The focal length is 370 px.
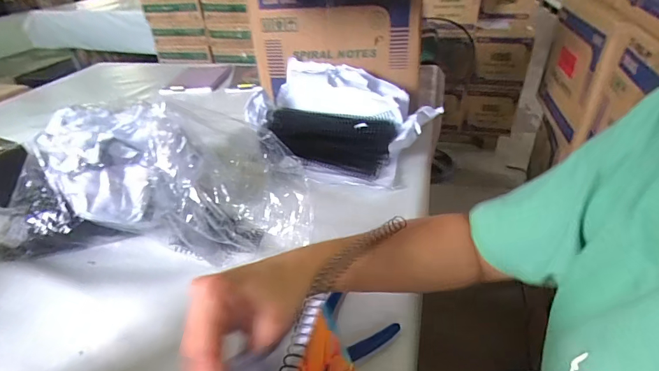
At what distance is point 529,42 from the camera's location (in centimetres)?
187.8

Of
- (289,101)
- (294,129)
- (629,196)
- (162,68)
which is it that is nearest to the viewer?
(629,196)

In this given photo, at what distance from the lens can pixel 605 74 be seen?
0.710 metres

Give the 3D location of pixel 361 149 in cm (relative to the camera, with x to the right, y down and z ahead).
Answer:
(5.4, -6.0, 61.9)

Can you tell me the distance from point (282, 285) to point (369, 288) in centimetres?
10.4

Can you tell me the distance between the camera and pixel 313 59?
706mm

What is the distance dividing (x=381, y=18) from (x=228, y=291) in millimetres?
611

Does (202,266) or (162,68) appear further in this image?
(162,68)

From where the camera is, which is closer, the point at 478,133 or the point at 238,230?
the point at 238,230

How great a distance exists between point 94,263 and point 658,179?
0.595 m

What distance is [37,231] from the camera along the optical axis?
0.495 meters

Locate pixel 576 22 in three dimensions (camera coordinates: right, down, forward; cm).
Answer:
(60.3, -39.8, 90.1)

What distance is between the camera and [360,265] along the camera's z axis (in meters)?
0.292

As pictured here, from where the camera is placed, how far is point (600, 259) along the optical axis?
23.9cm

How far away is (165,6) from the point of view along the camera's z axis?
6.068 ft

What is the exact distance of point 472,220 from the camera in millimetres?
338

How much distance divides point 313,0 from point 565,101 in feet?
2.115

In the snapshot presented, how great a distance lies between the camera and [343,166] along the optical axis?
2.067ft

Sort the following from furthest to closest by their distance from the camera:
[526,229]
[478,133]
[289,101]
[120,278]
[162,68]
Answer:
[478,133]
[162,68]
[289,101]
[120,278]
[526,229]

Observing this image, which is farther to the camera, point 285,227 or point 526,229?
point 285,227

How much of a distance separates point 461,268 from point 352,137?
1.127ft

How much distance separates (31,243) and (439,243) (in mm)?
527

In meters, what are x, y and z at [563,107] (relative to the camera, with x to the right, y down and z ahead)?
(0.562, -0.188, 0.887)
